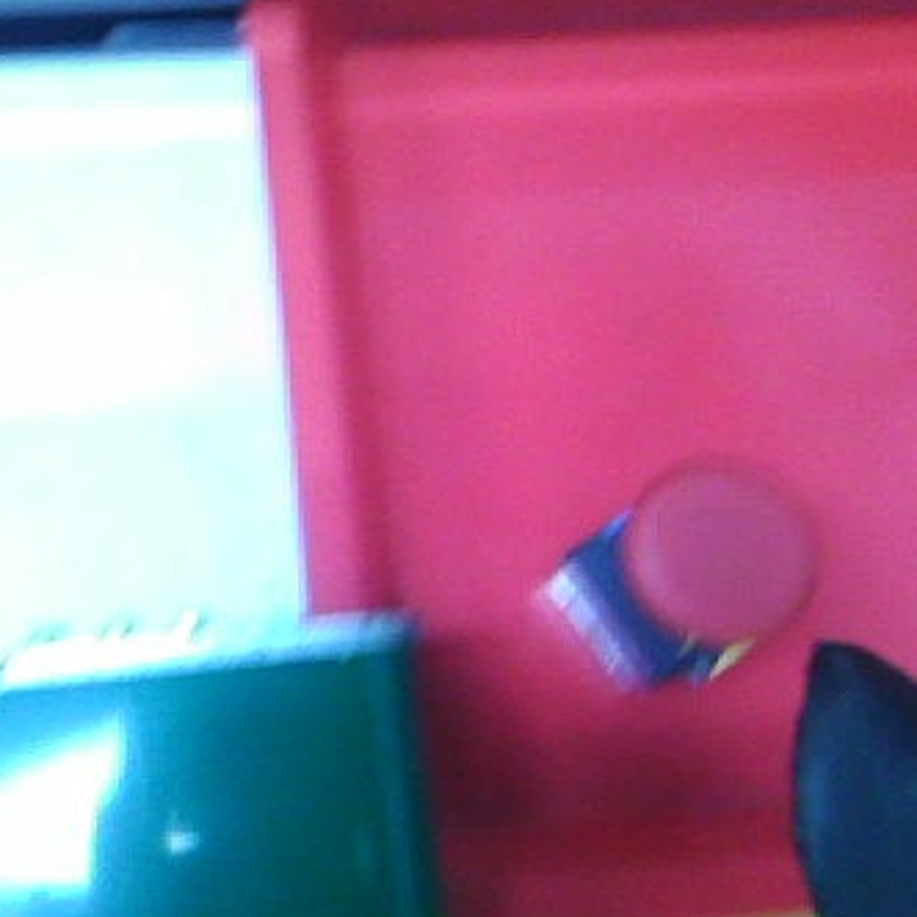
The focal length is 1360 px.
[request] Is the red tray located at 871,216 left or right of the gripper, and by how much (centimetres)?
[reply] right 13.7 centimetres
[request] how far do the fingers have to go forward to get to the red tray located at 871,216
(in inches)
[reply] 10.6 inches
